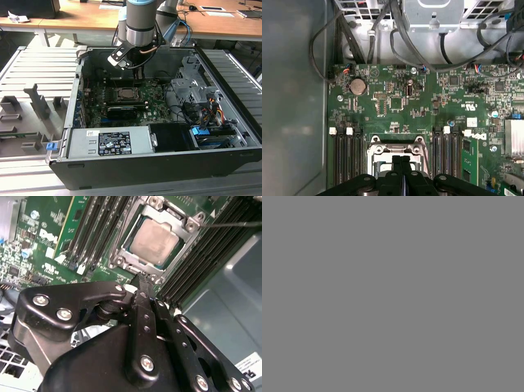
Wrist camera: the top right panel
(1) What's the distance to the point at (383,149) from the camera position?
Solution: Approximately 7.9 inches.
(2) Tell me the distance between the camera and the motherboard at (397,102).
Solution: I'd estimate 8.2 inches.
(3) Give me the range from the camera to the point at (389,125).
Solution: Approximately 8.2 inches.
(4) Which is nearest the camera out of the point at (333,114) and the point at (401,22)?
Solution: The nearer one is the point at (401,22).
(5) What's the distance to the point at (273,132) from the camera position?
Solution: The point at (273,132) sits about 4.7 inches away.
(6) I want to know how far the point at (466,96) is from the camera.
Solution: Somewhere near 8.1 inches.
